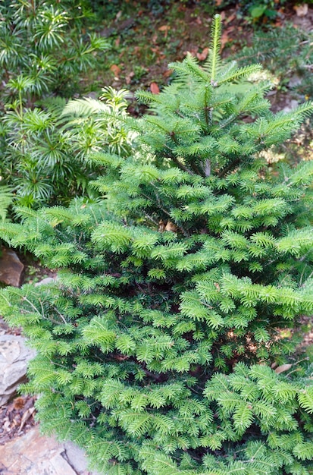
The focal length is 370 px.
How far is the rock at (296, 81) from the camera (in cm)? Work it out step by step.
Endpoints: (297, 74), (291, 88)
True size: about 18.1 cm
Size in pixels = sqrt((297 - 291)^2 + (88 - 74)^2) = 15 px
Depth = focal length * true size / size in pixels = 370 * 18.1 / 15 = 446.5 cm
